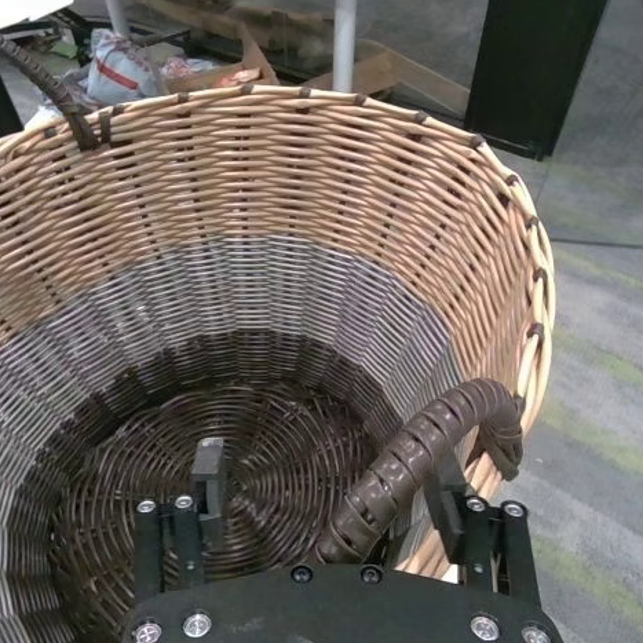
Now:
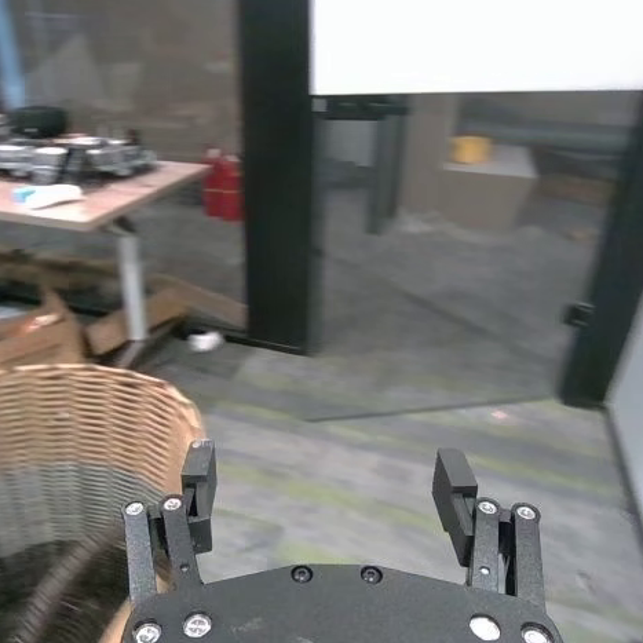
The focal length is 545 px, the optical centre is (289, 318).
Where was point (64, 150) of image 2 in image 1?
out of view
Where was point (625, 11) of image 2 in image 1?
out of view
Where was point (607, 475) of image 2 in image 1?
out of view
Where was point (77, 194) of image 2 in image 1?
out of view
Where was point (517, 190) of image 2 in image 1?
out of view
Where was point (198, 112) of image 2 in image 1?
out of view
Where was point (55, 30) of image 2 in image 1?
out of view
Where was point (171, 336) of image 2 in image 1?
hidden
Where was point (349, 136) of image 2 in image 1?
out of view
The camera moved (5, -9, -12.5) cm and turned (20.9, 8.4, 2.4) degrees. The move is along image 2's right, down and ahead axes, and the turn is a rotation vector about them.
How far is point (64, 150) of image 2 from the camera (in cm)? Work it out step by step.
In image 1: out of view, so can't triangulate
Estimated depth: about 165.5 cm
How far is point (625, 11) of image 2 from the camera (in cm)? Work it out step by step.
In image 1: out of view, so can't triangulate
Estimated depth: about 118.4 cm
